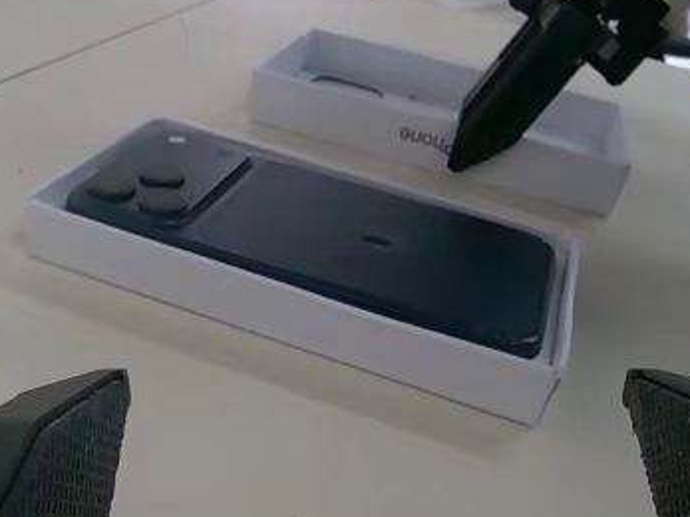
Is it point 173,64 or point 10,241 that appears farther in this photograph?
point 173,64

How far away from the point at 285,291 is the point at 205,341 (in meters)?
0.029

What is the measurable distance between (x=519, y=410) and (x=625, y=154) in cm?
21.0

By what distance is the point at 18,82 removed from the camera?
383 millimetres

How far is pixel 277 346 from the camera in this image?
239 millimetres

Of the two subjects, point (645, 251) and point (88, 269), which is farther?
point (645, 251)

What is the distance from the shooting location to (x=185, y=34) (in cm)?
49.9

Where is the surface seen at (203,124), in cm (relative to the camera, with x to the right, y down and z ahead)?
(-6.9, -6.5, 38.5)

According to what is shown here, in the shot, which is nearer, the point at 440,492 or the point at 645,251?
the point at 440,492

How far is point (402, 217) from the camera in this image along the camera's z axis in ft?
0.939

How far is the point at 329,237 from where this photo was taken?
262 millimetres

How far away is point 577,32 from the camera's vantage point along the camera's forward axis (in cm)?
32.3

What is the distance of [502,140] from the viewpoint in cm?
35.9

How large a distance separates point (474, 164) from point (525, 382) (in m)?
0.166

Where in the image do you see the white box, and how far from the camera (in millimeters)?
(269, 313), 238 millimeters

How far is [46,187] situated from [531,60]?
7.87 inches

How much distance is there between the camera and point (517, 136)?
0.358 metres

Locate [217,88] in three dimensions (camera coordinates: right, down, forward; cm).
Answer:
(-7.0, -9.2, 43.2)
